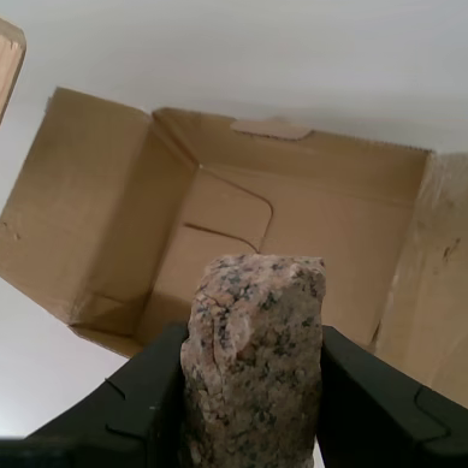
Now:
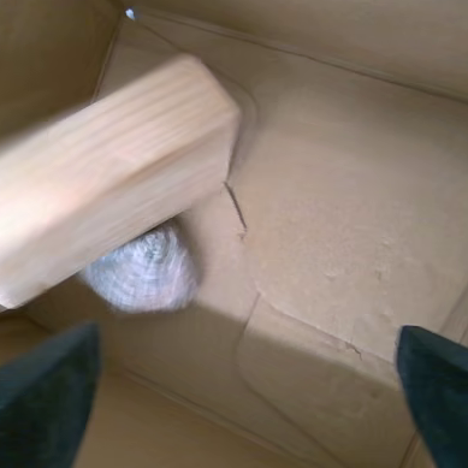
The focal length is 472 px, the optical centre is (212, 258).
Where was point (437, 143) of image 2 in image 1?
[367, 219]
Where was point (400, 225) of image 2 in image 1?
[353, 263]
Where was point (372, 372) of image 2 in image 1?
hidden
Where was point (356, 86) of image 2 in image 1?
[323, 194]
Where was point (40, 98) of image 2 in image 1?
[156, 208]
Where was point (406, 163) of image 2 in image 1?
[352, 230]
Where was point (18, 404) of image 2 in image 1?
on the gripper
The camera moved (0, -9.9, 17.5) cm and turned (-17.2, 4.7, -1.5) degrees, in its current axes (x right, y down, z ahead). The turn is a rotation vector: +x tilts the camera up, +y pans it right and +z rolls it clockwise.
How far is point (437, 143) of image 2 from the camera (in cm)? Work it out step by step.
Same point in image 1: (367, 219)
Lens distortion: small
With the camera's turn undone = (367, 219) rotated by (17.2, -4.7, 1.5) degrees = (337, 75)
Parallax in x = 337 - 437 = -100 px
Pixels from centre = 337 - 212 = 125 px
Depth = (focal length * move right - pixels from centre * move ahead) / parallax = (472 * 0 - 125 * 17.5) / (-100) = (0 - 2187.5) / (-100) = -2187.5 / (-100) = 21.9 cm
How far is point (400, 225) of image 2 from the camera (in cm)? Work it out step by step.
Same point in image 1: (353, 263)
Lens distortion: small
With the camera's turn undone = (353, 263) rotated by (17.2, -4.7, 1.5) degrees = (318, 122)
Parallax in y = 122 - 225 = -103 px
Pixels from centre = 122 - 258 = -136 px
Depth = (focal length * move down - pixels from centre * move ahead) / parallax = (472 * (-9.9) - (-136) * 17.5) / (-103) = (-4672.8 - (-2380)) / (-103) = -2292.8 / (-103) = 22.3 cm
